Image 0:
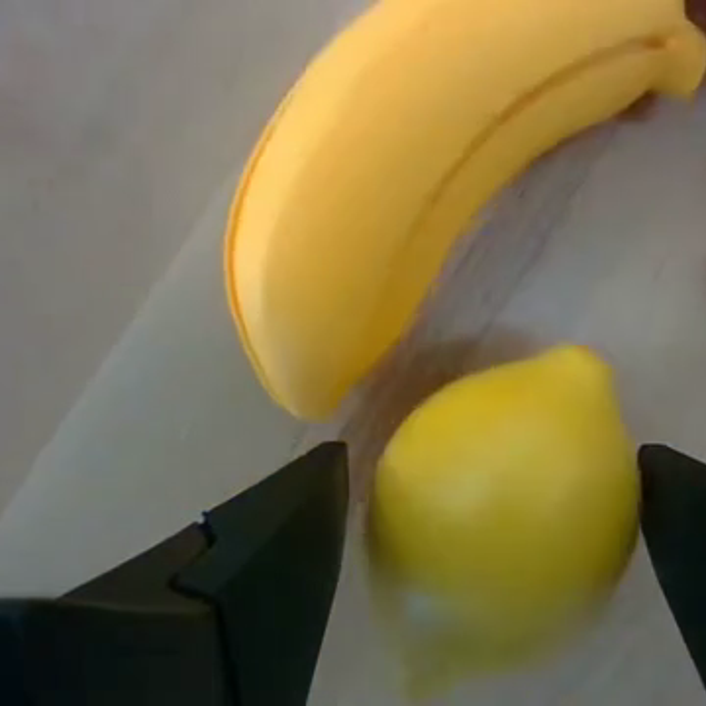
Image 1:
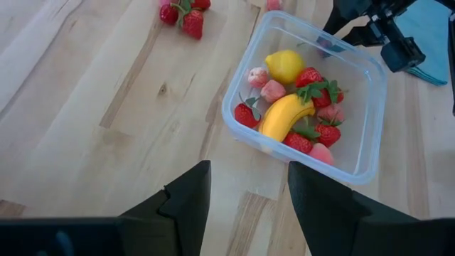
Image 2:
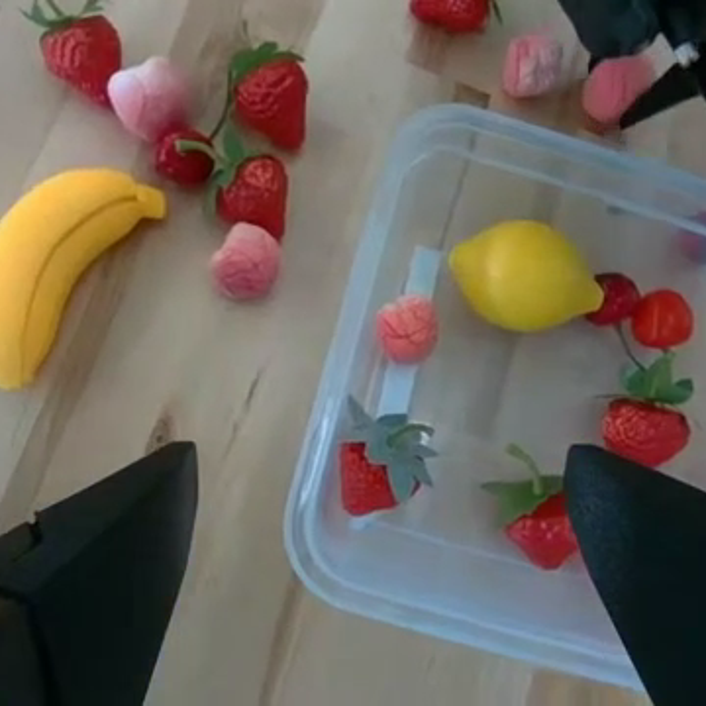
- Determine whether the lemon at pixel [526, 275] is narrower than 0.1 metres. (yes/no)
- Yes.
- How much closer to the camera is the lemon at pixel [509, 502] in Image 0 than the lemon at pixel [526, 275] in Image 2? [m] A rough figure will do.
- 0.15 metres.
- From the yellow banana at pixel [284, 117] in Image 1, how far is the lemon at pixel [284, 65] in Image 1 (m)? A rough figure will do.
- 0.07 metres.
